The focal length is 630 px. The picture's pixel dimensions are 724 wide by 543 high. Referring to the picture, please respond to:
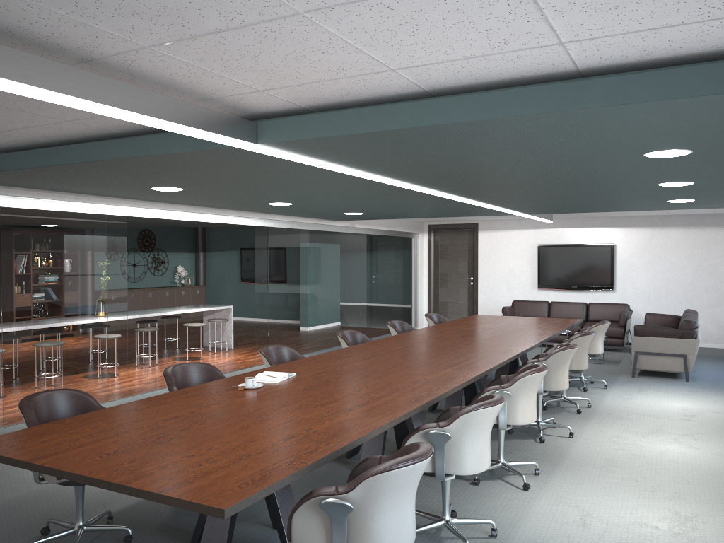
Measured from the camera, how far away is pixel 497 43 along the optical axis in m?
2.14

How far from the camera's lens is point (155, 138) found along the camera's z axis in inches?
137

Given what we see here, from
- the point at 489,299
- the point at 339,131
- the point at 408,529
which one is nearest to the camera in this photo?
the point at 408,529

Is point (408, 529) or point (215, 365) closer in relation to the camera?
point (408, 529)

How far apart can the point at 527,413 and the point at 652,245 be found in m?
7.84

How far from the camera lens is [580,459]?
455 centimetres

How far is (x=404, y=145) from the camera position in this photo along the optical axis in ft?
10.4

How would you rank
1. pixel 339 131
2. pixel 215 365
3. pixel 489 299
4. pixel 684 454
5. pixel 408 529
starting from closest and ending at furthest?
pixel 408 529, pixel 339 131, pixel 684 454, pixel 215 365, pixel 489 299

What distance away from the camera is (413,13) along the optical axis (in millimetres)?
1879

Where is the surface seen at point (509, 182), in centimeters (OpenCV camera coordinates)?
(111, -67, 474)

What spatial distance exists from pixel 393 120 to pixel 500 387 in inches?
77.5

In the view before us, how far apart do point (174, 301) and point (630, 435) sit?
11.1 metres

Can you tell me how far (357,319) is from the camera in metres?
10.4

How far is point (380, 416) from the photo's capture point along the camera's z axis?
2.98 m

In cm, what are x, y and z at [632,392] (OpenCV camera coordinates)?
(296, 132, 686)

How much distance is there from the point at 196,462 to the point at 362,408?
104 centimetres

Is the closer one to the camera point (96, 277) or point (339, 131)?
point (339, 131)

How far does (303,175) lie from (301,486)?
2.06 m

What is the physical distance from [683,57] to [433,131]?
1021 mm

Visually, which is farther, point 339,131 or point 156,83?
point 339,131

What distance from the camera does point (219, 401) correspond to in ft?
10.9

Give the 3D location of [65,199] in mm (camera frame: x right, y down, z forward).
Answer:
(-2583, -631, 5461)

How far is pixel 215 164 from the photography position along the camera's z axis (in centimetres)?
381
